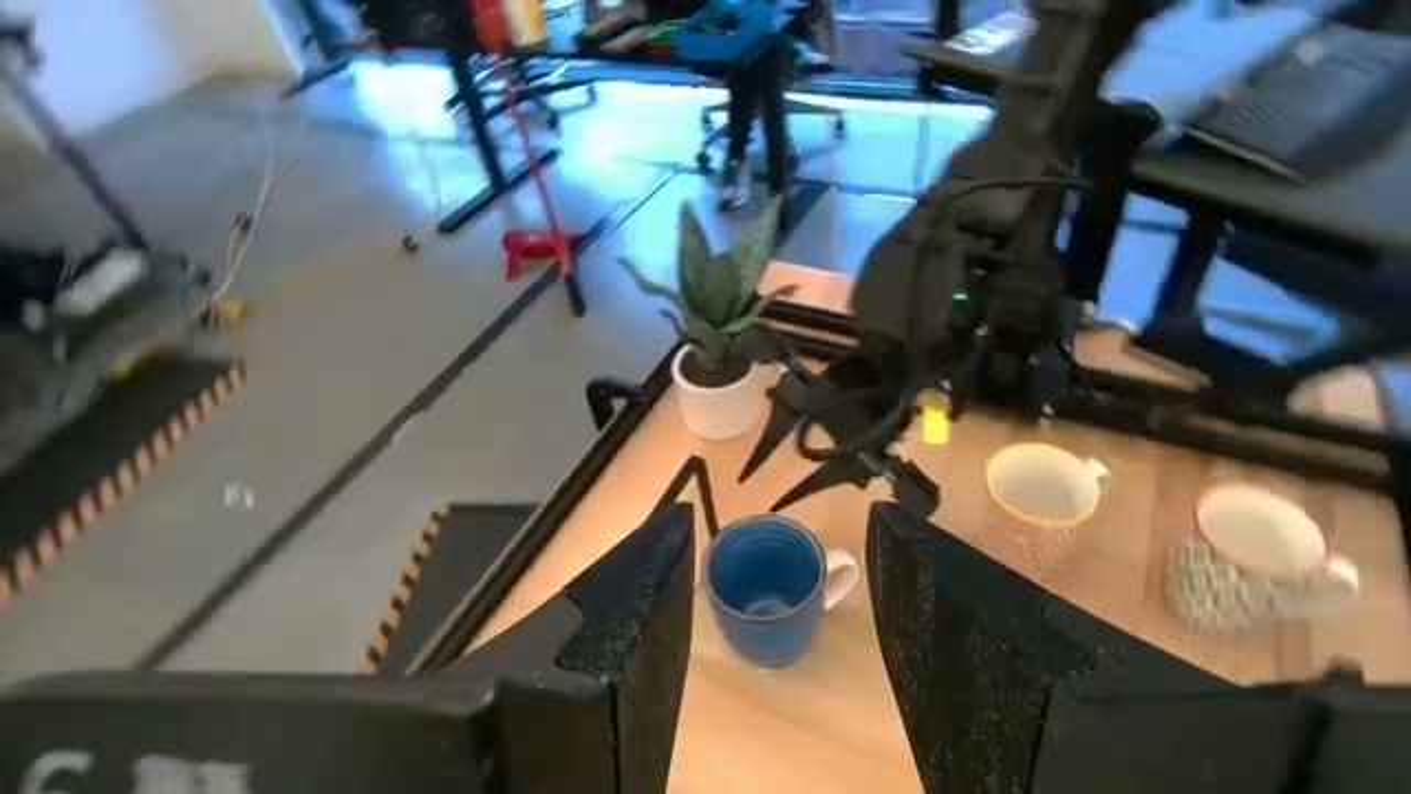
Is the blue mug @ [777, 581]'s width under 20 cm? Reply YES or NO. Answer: YES.
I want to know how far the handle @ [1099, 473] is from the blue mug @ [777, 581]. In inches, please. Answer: Roughly 11 in.
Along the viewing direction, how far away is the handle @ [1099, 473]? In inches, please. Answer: Roughly 23 in.
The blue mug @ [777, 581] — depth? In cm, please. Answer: Roughly 55 cm.
